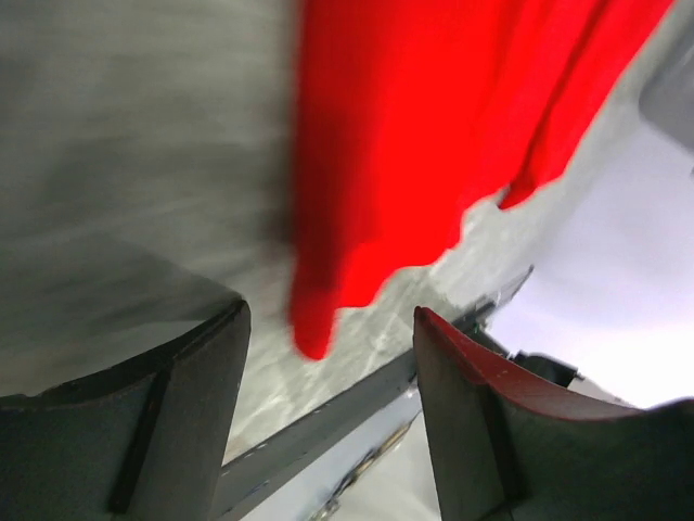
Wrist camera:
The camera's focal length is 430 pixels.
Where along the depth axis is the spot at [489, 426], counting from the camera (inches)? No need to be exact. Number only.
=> 3
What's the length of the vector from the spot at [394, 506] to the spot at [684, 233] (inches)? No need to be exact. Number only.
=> 38
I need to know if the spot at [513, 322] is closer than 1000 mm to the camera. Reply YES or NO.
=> YES
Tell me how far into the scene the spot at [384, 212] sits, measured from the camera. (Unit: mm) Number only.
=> 167
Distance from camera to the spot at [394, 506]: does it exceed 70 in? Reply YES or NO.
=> NO
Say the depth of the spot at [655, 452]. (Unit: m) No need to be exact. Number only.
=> 0.04
